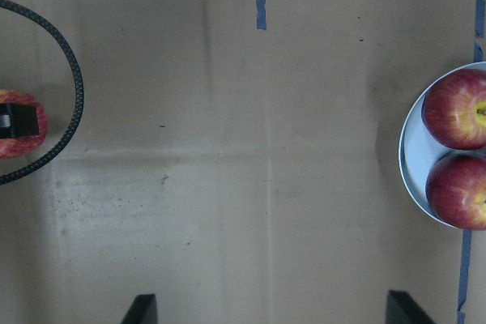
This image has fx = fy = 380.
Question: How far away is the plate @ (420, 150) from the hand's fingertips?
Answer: 12.6 in in a straight line.

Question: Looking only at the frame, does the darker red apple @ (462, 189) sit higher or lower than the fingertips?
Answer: The darker red apple @ (462, 189) is higher in the frame.

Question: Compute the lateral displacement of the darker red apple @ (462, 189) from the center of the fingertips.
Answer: Should be 7.8 in to the right.

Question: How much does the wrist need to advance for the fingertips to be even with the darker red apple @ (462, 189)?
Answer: Close to 8.1 in.

